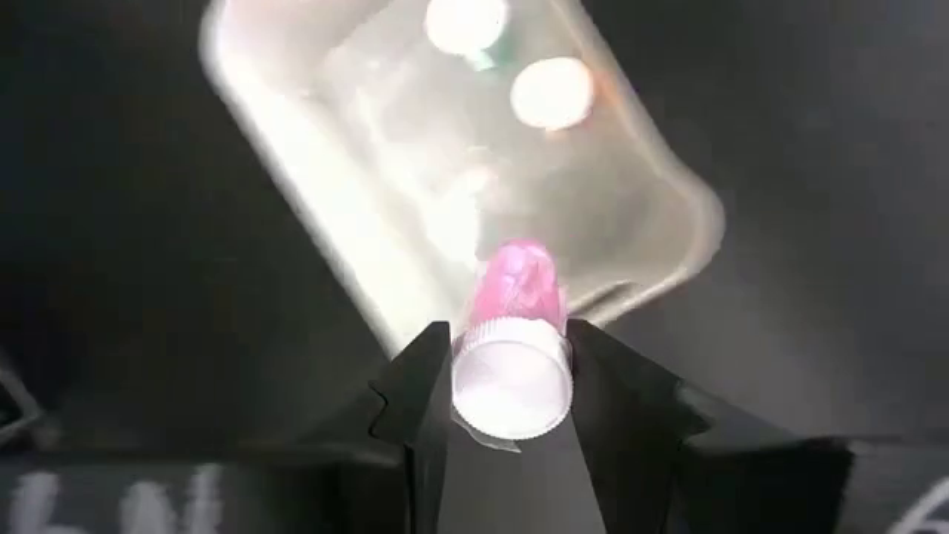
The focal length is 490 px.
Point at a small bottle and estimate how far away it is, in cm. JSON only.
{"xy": [512, 380], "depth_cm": 9.5}
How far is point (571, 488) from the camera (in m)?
0.29
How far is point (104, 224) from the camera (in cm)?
32.7
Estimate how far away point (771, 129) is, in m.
0.24
